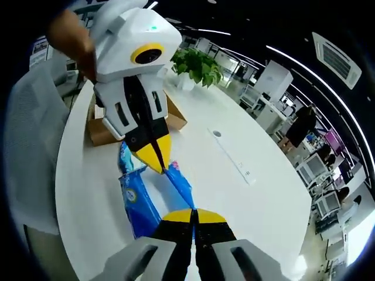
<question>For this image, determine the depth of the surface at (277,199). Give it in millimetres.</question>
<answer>405 millimetres</answer>
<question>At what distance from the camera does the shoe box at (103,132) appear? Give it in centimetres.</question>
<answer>25.4 centimetres</answer>
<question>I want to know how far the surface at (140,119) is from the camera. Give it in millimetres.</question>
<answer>138 millimetres</answer>
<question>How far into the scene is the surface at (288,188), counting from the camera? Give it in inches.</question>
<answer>19.6 inches</answer>
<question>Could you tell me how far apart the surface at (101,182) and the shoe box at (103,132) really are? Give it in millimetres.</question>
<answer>127 millimetres</answer>
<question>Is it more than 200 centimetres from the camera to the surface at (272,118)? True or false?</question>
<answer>true</answer>
